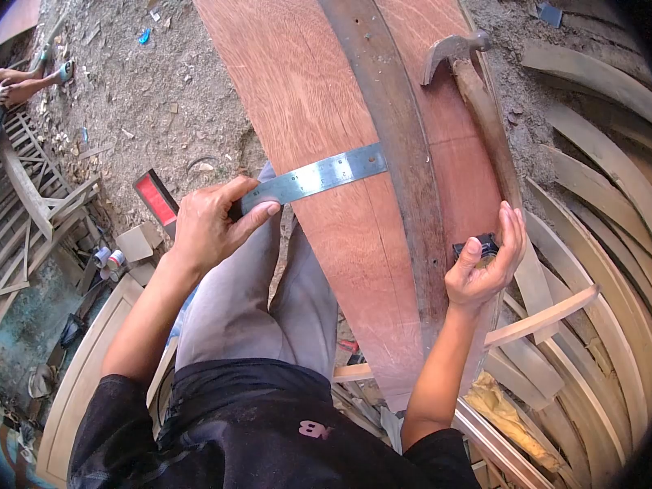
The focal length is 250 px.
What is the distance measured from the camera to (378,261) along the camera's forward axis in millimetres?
335

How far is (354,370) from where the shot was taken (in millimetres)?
558

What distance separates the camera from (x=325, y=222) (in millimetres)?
306

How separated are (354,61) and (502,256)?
0.258 meters

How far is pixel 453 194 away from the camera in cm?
27.5

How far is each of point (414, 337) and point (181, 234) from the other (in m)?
0.420

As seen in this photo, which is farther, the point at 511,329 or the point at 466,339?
the point at 511,329

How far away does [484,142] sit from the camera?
226 mm

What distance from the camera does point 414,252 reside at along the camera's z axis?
310 millimetres

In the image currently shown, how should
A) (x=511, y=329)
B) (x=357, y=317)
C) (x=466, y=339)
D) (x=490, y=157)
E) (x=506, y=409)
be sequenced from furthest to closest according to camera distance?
(x=506, y=409), (x=511, y=329), (x=357, y=317), (x=466, y=339), (x=490, y=157)

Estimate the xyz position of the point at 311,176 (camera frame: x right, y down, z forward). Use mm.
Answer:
(-16, -75, 270)

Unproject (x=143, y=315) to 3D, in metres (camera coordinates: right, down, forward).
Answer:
(-0.223, 0.088, 0.239)

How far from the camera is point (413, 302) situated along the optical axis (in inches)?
14.77

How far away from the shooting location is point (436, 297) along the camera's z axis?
34.5 centimetres

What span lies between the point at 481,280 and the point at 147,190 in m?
0.436

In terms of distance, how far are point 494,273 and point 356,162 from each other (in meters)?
0.206

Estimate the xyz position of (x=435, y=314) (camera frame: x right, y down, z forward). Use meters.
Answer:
(0.179, 0.111, 0.366)

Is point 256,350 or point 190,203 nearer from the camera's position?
point 190,203

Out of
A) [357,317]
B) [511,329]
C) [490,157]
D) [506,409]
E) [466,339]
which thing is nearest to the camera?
[490,157]

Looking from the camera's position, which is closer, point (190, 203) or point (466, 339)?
point (190, 203)

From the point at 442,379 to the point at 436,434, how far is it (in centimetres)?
9.7

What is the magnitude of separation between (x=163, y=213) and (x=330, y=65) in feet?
0.899

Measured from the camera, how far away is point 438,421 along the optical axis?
305 millimetres
